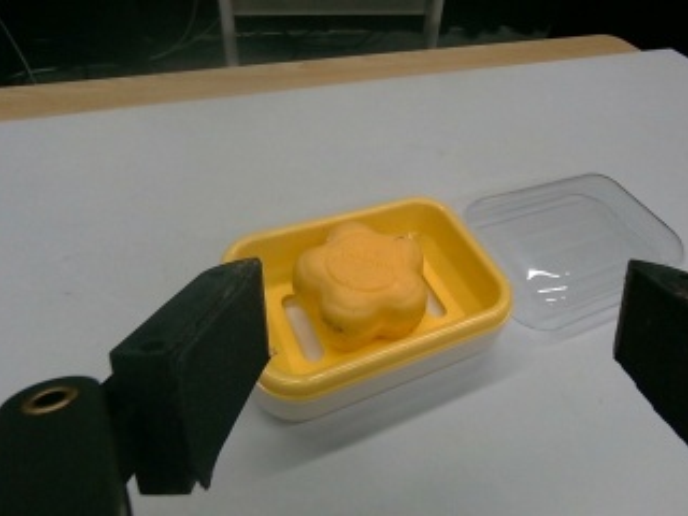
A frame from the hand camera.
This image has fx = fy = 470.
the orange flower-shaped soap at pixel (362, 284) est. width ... 6.2 cm
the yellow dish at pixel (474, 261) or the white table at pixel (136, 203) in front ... the yellow dish
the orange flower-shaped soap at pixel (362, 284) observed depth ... 20.7 cm
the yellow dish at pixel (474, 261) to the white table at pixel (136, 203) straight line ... 21.1 cm
